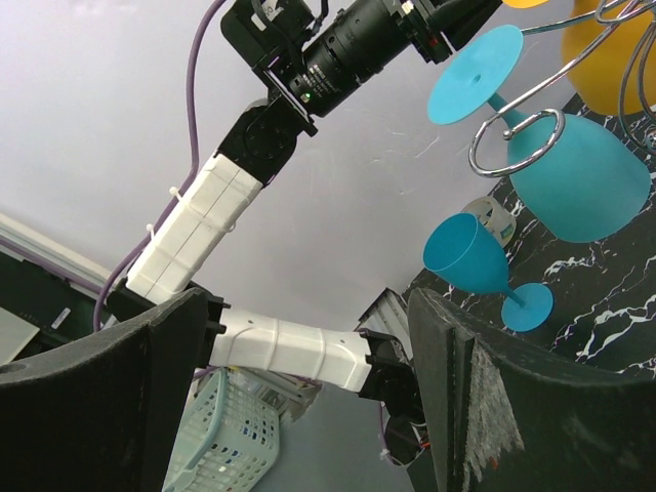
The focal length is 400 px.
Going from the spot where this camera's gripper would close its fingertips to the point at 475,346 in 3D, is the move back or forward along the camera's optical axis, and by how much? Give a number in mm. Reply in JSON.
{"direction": "back", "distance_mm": 62}

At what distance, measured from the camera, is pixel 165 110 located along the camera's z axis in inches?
26.00

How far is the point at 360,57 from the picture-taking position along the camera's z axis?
1.098ft

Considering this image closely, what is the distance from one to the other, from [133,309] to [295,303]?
1.471ft

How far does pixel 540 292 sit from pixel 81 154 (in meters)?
0.74

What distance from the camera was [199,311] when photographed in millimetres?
139

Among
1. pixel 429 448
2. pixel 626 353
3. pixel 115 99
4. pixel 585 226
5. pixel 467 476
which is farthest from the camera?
pixel 115 99

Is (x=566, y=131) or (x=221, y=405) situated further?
(x=221, y=405)

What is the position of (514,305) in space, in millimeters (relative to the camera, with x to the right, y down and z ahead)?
(259, 78, 560)

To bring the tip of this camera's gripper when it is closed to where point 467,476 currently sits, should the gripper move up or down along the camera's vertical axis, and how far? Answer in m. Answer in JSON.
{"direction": "down", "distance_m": 0.034}

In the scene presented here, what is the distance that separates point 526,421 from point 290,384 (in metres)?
0.86

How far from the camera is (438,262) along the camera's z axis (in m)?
0.51

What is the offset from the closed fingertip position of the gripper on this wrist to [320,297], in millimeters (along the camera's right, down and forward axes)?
(-9, 82, 688)

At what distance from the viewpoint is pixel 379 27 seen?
319 millimetres

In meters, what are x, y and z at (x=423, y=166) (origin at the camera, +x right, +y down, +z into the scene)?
(0.179, -0.157, 0.759)

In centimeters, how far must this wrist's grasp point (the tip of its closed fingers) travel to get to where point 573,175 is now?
23.8

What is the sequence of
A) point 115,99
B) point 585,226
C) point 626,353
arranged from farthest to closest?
point 115,99, point 626,353, point 585,226

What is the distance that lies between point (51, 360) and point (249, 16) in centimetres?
32.7

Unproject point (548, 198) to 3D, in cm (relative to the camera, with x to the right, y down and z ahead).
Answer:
(16.9, -4.0, 30.7)

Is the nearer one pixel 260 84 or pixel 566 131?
pixel 566 131

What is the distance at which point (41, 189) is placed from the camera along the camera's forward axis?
2.228 feet

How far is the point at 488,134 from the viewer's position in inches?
29.62

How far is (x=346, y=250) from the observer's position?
804 mm

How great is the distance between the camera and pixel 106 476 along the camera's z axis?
8.0 cm

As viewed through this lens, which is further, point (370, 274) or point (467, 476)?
point (370, 274)

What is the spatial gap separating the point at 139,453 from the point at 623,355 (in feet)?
1.57

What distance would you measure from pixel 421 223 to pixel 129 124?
21.89 inches
